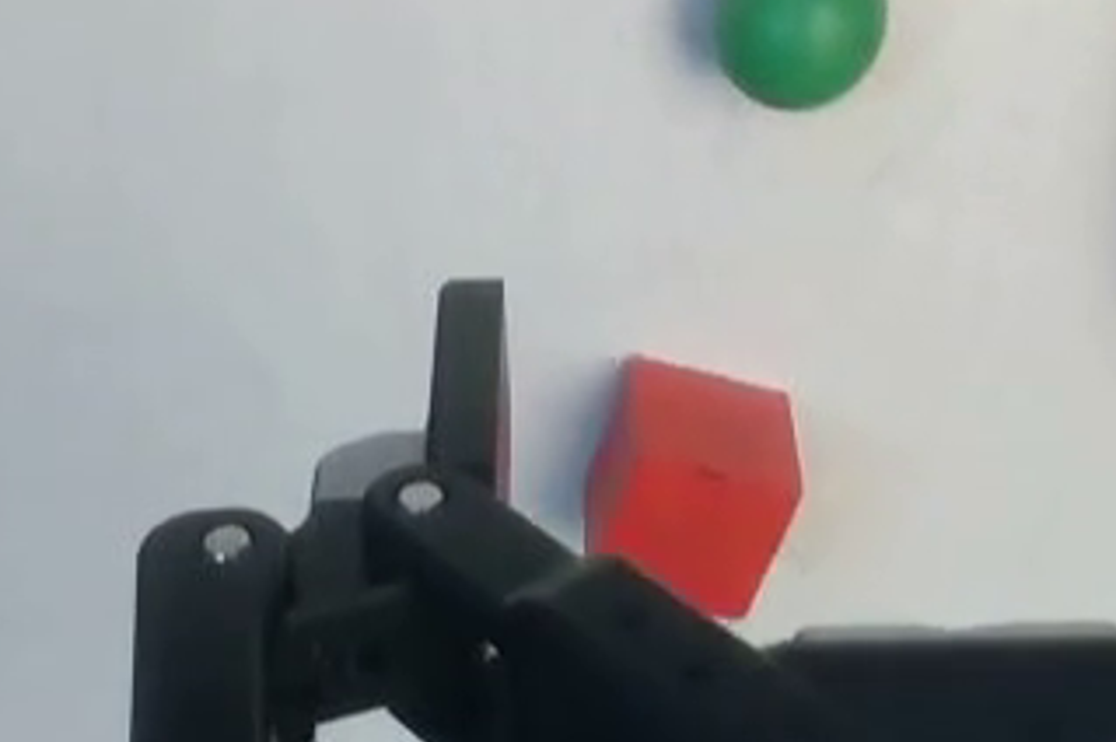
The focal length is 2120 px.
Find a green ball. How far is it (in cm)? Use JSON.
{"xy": [806, 1], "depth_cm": 51.1}
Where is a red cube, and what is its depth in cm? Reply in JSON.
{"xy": [697, 467], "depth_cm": 58.0}
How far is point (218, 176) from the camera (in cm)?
57.7
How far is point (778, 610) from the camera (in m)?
0.67
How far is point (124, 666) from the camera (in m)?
0.69
